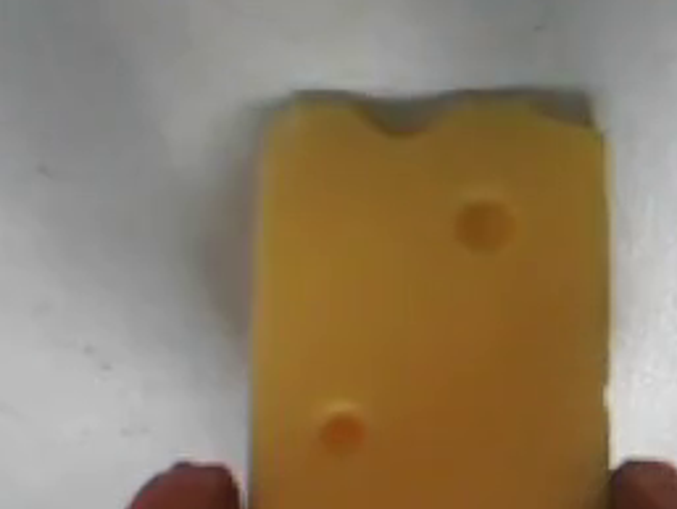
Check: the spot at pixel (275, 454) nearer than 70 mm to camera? no
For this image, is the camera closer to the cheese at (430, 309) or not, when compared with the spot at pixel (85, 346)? yes
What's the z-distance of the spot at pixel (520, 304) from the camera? roughly 11.4 cm
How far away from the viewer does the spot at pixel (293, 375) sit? roughly 11.4 cm
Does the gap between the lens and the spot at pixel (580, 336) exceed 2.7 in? yes
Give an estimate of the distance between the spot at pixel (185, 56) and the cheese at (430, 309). roughly 3.4 cm
